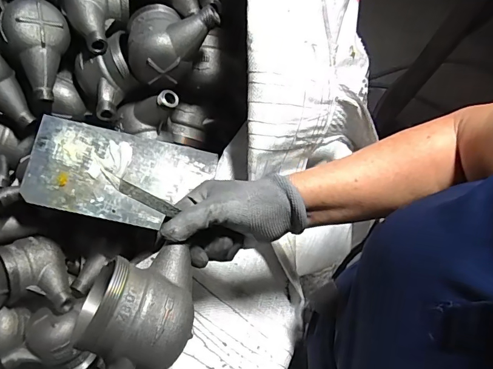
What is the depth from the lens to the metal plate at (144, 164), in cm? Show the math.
Edges: (35, 139), (216, 176)
Actual span across the line of sight ≈ 24.6 cm
Span in pixels = √((216 - 35)² + (176 - 139)²) = 185 px
Focal length ≈ 410 px
Distance = focal length · actual span / span in pixels = 410 · 24.6 / 185 = 54.5 cm
